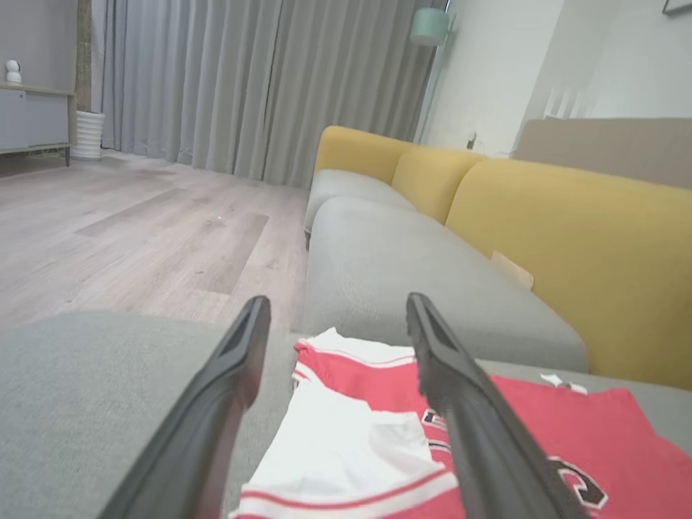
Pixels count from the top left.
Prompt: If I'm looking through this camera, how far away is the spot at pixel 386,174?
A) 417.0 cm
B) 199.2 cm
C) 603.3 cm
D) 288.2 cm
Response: D)

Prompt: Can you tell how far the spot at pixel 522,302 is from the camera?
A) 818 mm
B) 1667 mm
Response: A)

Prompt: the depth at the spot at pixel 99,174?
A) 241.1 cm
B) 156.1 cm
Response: A)

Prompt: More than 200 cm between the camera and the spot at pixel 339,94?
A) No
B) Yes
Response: B)

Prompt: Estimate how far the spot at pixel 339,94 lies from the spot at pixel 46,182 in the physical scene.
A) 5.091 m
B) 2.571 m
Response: B)

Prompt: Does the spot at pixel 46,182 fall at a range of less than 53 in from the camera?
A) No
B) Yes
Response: A)

